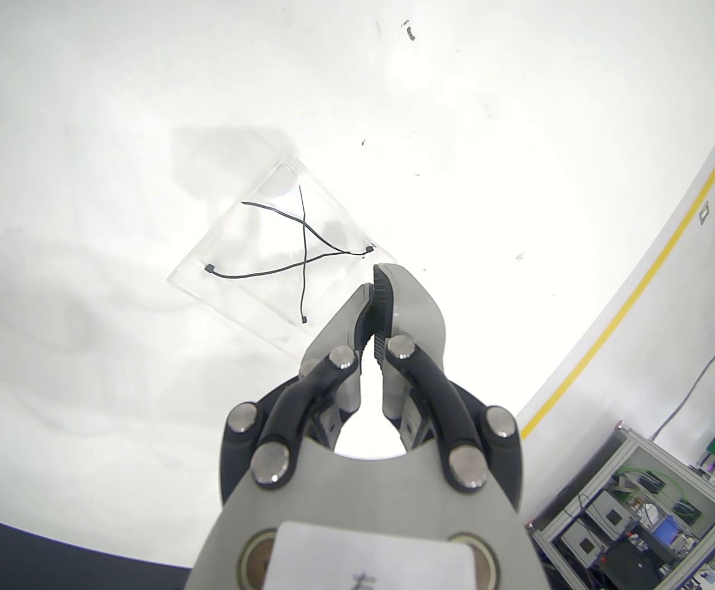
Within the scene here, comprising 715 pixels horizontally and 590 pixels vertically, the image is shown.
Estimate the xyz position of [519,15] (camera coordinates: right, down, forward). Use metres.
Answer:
(0.122, -0.206, 0.190)

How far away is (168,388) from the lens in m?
0.194

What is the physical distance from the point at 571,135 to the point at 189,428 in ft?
1.417

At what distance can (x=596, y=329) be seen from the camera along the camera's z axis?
1614 mm

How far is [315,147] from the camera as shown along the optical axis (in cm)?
17.6

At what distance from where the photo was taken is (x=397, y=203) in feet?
0.680

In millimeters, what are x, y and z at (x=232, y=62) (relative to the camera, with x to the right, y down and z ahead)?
(-77, -127, 146)

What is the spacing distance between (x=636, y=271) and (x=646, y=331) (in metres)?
0.684

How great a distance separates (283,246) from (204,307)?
72 millimetres

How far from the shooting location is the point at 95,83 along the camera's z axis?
0.128 meters

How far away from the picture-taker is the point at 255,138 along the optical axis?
0.535ft

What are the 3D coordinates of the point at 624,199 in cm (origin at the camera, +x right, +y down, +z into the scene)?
(30.1, -9.2, 28.9)

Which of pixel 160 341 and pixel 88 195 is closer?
pixel 88 195

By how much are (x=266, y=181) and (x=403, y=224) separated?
107 mm

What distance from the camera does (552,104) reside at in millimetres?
223

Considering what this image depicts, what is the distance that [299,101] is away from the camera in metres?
0.164

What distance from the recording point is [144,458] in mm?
205

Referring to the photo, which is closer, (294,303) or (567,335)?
(294,303)

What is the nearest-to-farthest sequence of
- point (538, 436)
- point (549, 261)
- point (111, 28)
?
point (111, 28)
point (549, 261)
point (538, 436)

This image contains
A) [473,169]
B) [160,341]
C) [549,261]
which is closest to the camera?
[160,341]

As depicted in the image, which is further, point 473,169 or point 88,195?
point 473,169

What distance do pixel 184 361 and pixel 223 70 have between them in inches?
7.77

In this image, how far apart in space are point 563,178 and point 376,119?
200 mm
